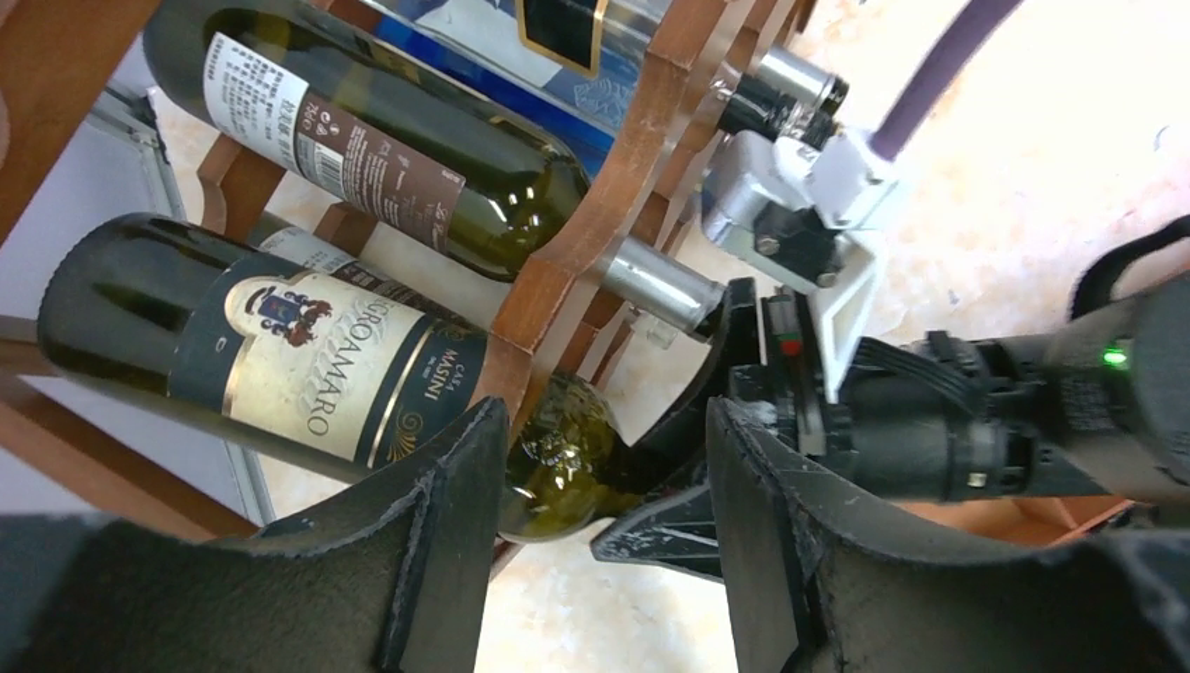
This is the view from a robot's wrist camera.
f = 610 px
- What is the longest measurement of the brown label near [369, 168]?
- About 7.7 cm.
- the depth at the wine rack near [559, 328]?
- About 18.5 cm.
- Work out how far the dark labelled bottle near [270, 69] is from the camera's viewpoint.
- About 25.7 cm.
